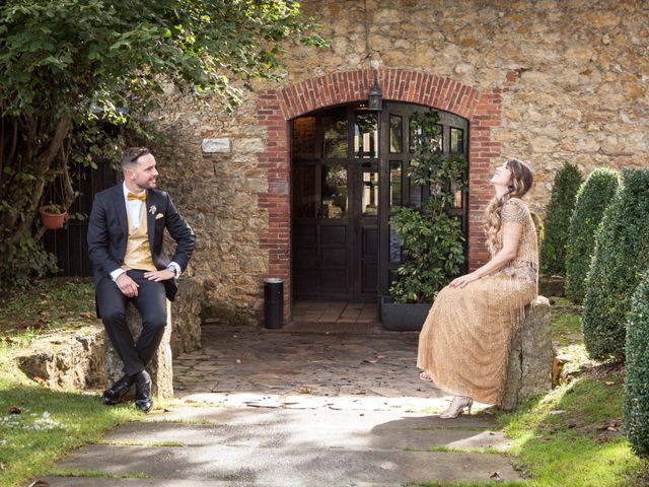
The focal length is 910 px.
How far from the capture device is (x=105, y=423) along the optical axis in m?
5.05

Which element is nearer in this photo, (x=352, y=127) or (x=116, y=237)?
(x=116, y=237)

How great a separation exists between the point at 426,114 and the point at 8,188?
15.8 ft

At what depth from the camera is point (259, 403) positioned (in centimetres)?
687

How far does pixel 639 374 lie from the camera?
12.5 feet

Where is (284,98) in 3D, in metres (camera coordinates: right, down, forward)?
(-0.47, -1.70, 10.64)

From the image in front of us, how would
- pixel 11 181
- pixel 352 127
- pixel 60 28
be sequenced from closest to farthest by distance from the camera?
pixel 60 28, pixel 11 181, pixel 352 127

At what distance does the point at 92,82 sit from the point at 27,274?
340 cm

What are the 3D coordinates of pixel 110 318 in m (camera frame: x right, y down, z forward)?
(-1.35, 0.47, 5.68)

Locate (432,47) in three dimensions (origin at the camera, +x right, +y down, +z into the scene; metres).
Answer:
(1.24, -2.26, 10.41)

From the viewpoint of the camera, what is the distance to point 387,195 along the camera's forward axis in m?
11.0

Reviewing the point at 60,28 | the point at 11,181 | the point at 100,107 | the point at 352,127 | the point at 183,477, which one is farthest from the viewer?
the point at 352,127

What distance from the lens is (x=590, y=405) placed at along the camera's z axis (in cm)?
528

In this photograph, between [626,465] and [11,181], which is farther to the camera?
[11,181]

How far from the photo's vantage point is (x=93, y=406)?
18.2 feet

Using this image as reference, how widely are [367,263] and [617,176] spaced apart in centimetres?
447

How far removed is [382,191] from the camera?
35.9 ft

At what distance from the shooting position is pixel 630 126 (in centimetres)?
1037

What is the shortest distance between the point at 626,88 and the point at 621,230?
16.7 feet

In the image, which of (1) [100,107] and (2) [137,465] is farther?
(1) [100,107]

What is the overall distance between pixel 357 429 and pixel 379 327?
561 cm

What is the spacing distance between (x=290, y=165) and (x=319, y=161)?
4.91 feet

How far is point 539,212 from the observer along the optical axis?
34.6 feet
